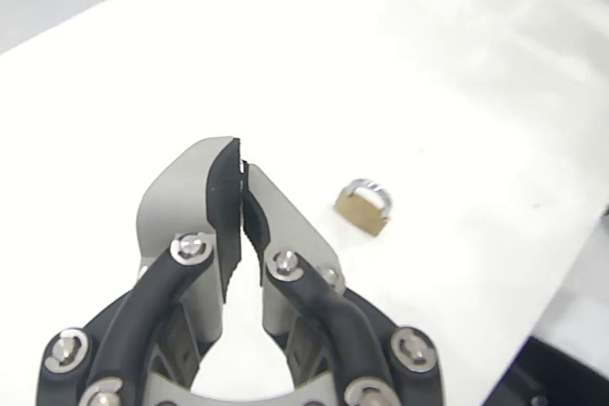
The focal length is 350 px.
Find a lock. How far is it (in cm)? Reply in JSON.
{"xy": [365, 208], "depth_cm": 28.6}
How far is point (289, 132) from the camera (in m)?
0.36
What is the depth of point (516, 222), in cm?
31.3
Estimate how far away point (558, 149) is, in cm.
35.1
